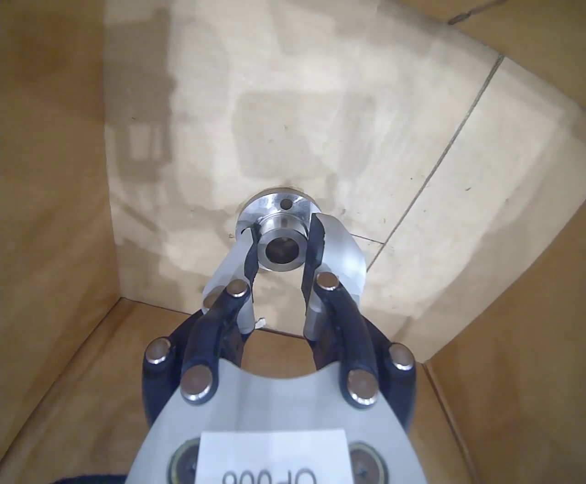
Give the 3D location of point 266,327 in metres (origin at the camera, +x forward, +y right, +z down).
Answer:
(0.195, -0.017, 0.082)

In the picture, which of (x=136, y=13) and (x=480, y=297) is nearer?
(x=136, y=13)

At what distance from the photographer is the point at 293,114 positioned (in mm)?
110

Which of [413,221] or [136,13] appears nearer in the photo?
[136,13]

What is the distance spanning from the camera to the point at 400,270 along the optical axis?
15.6cm

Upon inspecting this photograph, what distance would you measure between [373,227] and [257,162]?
3.26 inches

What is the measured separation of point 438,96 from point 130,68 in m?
0.15

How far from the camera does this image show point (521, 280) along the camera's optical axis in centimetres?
15.6

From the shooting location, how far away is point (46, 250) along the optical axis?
3.63 inches

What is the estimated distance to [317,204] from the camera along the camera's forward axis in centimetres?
13.4

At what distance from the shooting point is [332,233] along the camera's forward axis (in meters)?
0.11

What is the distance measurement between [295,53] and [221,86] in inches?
1.50

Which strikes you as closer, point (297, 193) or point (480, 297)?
point (297, 193)

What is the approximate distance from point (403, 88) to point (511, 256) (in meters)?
0.15

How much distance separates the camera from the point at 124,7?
87mm

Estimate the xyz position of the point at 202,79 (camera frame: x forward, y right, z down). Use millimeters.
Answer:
(103, -40, -75)

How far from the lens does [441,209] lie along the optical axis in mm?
132

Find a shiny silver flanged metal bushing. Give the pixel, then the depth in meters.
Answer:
[274, 203], 0.129 meters
